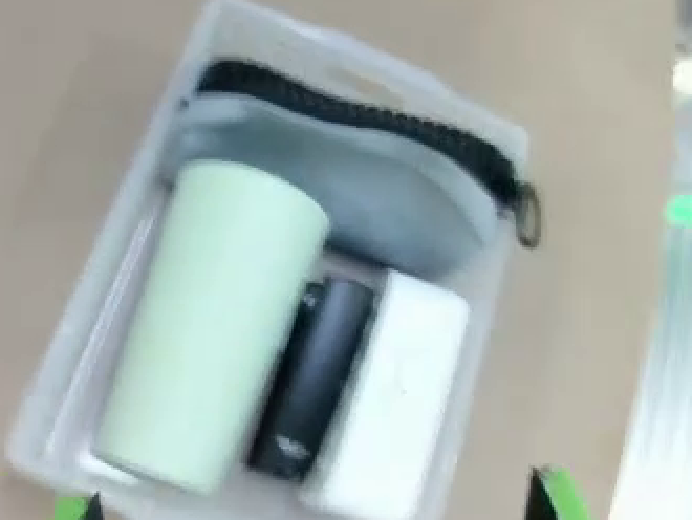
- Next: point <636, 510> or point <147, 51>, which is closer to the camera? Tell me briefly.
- Closer: point <147, 51>
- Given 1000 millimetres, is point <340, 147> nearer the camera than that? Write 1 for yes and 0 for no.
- 1
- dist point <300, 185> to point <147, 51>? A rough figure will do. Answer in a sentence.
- I'd say 152 millimetres.
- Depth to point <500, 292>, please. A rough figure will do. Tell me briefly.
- Estimated at 518 millimetres.
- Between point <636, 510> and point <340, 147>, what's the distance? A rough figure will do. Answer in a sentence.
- The distance is about 498 millimetres.
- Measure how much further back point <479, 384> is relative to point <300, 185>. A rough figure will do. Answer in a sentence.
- I'd say 66 millimetres.
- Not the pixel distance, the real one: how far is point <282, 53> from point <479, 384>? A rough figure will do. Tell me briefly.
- roughly 248 millimetres
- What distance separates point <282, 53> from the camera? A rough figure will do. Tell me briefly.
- Roughly 461 millimetres from the viewpoint.
